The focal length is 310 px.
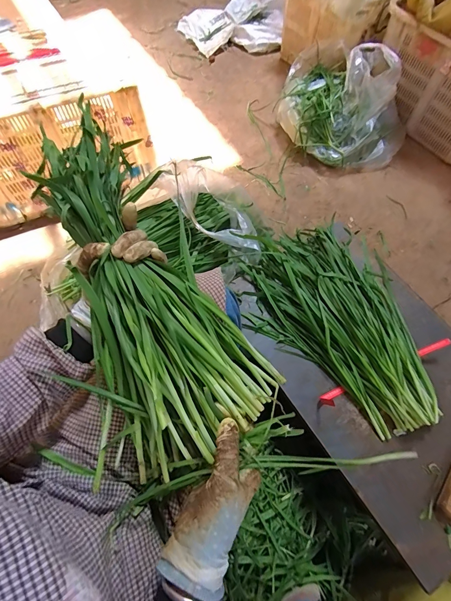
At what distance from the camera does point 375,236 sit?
1.058 m

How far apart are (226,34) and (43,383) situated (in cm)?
160.5

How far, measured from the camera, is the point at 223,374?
347 millimetres

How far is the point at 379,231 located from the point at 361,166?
0.267 metres

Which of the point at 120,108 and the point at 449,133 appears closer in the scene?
the point at 120,108

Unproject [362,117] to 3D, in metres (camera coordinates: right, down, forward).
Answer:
(0.473, -0.634, 1.071)

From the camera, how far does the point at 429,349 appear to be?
22.69 inches

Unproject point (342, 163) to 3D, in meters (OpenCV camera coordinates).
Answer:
(0.425, -0.498, 1.126)

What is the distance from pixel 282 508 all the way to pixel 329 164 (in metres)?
1.082

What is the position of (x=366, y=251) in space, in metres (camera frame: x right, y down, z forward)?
(0.316, -0.110, 0.694)

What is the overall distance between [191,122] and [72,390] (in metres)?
1.146

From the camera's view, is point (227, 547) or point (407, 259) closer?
point (227, 547)

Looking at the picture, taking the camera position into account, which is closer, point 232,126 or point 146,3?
point 232,126

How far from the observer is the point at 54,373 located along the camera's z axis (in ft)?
1.245

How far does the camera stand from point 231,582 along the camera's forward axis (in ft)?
1.860

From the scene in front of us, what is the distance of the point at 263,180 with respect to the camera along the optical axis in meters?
1.164

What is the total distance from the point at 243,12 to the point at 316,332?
155.0 centimetres

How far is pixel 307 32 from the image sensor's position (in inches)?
46.43

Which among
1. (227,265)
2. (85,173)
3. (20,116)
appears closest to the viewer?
(85,173)

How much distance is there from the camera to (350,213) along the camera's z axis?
1.102 metres

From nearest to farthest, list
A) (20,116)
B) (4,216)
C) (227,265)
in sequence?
(227,265) < (20,116) < (4,216)

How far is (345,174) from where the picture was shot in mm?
1151

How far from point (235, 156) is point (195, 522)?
1187mm
